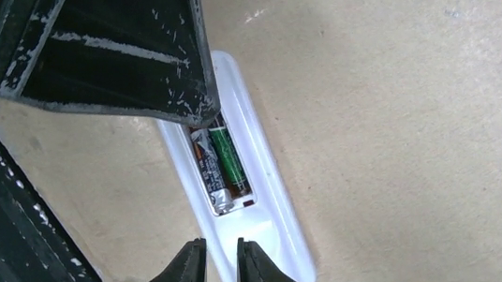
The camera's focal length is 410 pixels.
Fingertips: closer than 5 inches to the green battery? Answer: yes
